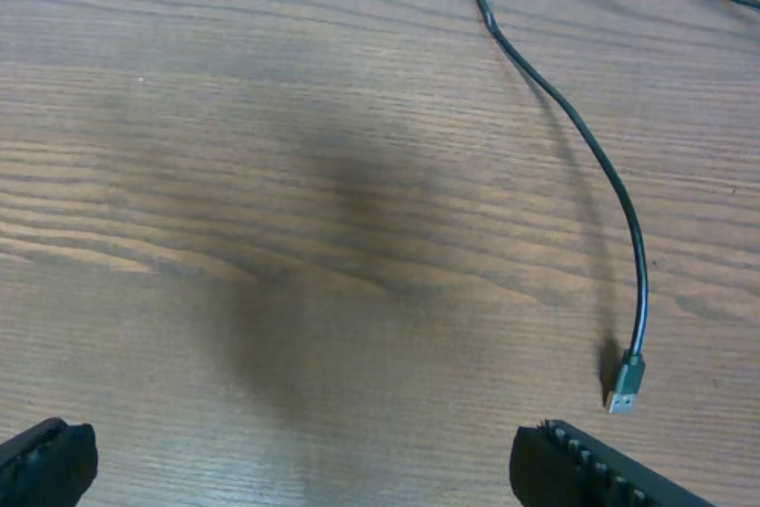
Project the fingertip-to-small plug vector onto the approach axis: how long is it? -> Estimated 5.3 in.
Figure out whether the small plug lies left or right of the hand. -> Hmm, right.
